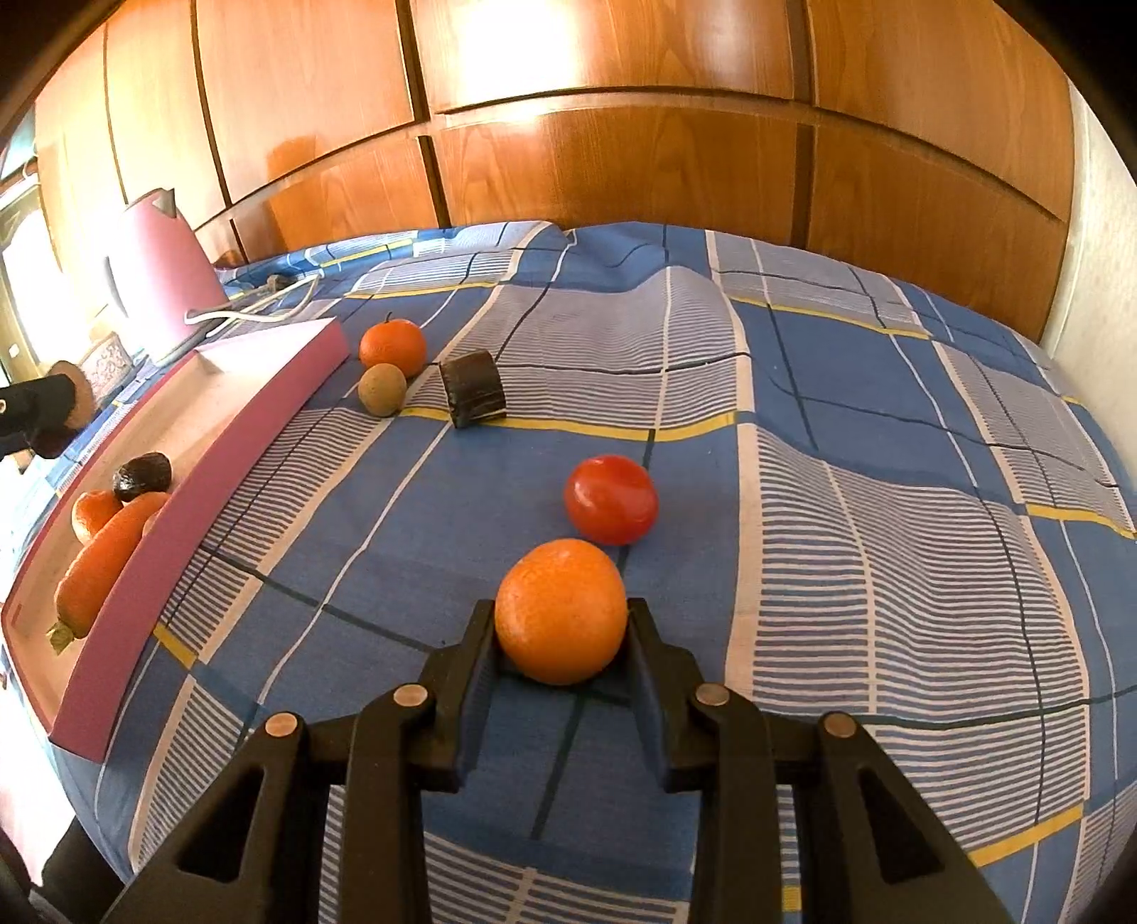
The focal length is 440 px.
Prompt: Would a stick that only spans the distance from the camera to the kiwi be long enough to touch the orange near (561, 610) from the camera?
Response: Yes.

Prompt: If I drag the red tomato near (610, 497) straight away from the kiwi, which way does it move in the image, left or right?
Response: Right.

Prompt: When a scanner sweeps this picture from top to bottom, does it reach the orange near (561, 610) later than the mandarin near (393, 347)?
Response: Yes.

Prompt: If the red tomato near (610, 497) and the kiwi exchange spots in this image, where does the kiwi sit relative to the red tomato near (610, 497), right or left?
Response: Right.

